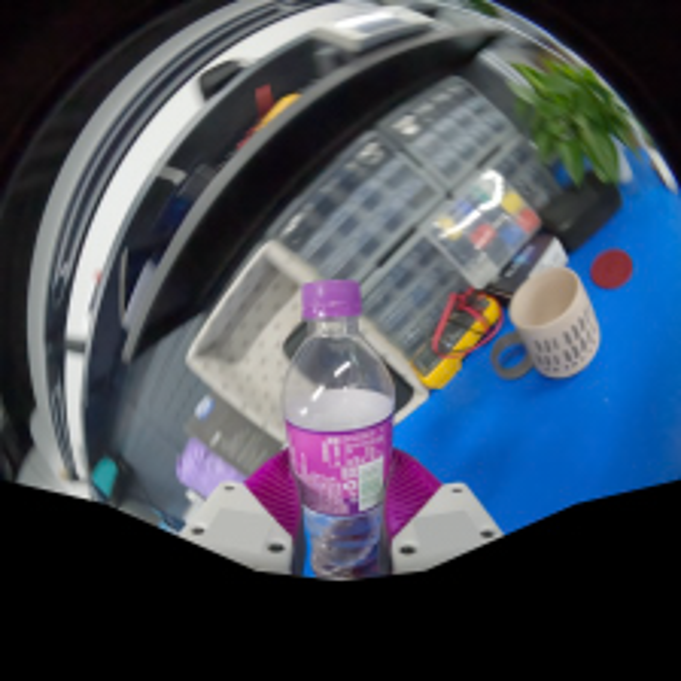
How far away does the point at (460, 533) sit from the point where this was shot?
6.2 cm

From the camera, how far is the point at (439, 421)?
35.8 cm

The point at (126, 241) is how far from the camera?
40.8 cm

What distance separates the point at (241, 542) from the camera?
6.0 cm

